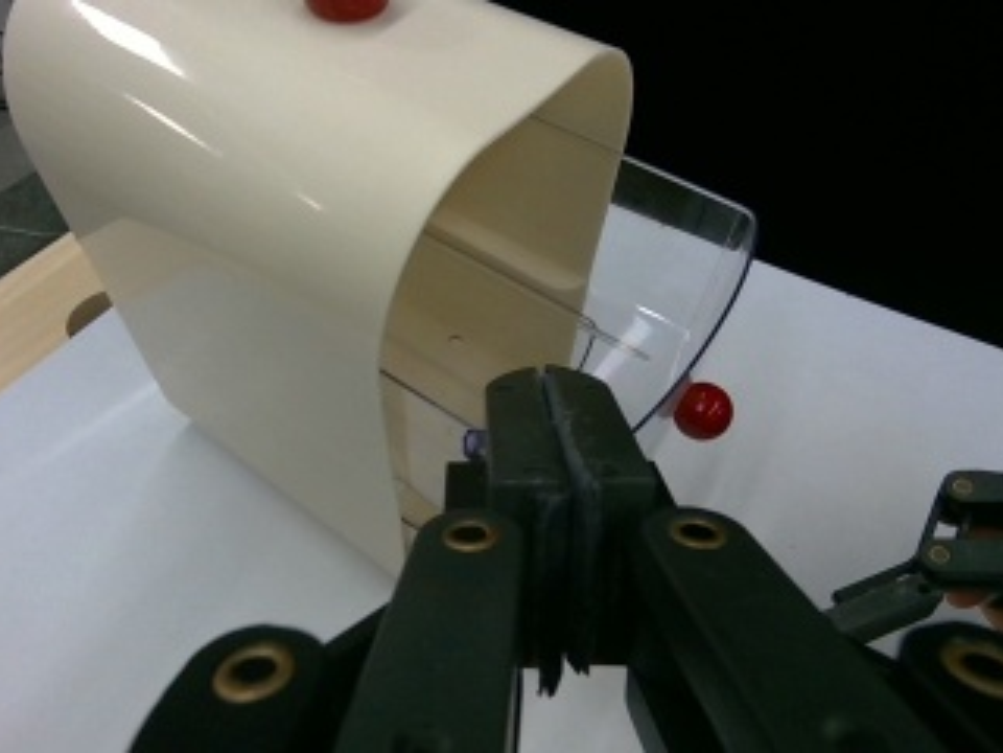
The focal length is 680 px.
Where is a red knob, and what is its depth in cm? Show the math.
Pixel: (703, 412)
Edge pixels: (703, 384), (703, 437)
Apparent size = 437 - 384 = 53 px
Real size ≈ 1.5 cm
Distance = focal length * real size / apparent size = 680 * 1.5 / 53 = 19.2 cm
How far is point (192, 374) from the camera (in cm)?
27.4
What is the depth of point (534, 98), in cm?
16.2
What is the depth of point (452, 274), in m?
0.309
